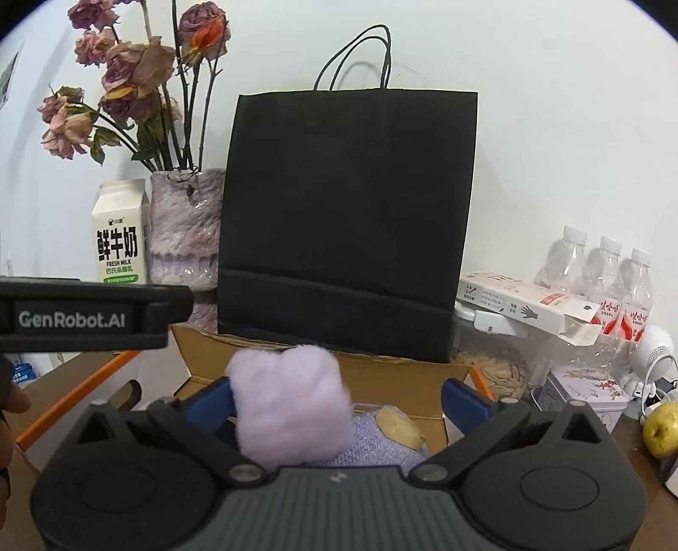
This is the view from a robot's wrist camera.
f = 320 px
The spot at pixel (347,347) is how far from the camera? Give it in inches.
12.6 inches
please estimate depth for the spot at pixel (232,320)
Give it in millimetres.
350 millimetres
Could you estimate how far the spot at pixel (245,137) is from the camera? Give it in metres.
0.286 metres
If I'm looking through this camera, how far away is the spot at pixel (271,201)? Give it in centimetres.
29.9 centimetres
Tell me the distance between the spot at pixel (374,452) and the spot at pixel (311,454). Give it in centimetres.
6.4 centimetres
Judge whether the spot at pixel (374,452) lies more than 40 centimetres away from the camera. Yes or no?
no
